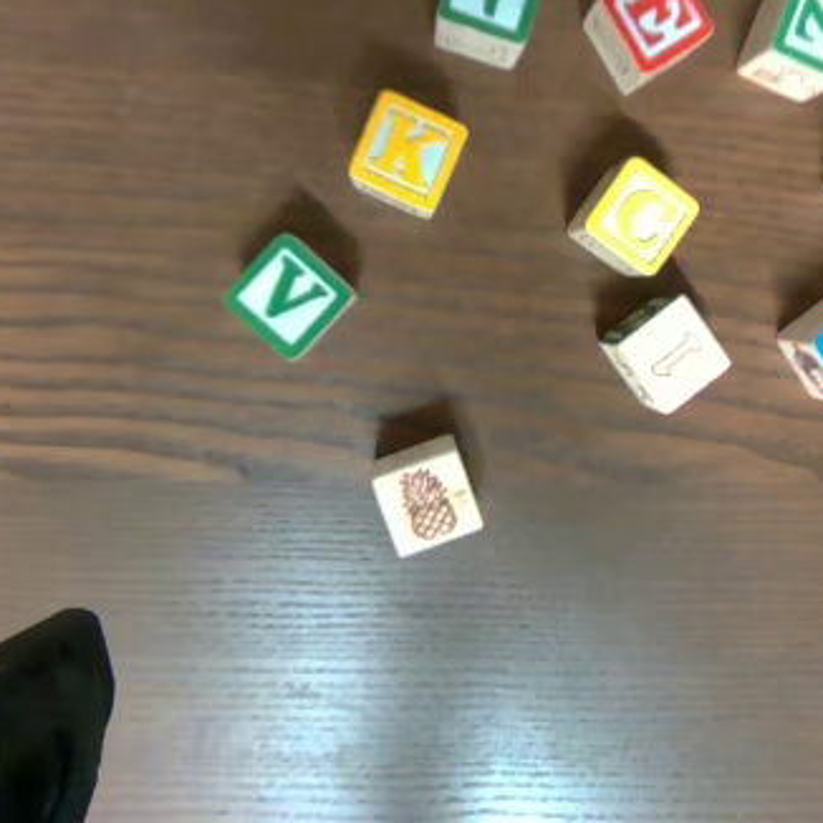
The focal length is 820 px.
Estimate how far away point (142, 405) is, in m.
0.288
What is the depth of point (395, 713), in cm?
31.0
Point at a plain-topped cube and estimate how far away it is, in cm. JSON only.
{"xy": [665, 354], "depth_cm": 27.8}
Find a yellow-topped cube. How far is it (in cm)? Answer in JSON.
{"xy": [412, 140], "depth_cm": 26.2}
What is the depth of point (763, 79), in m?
0.301
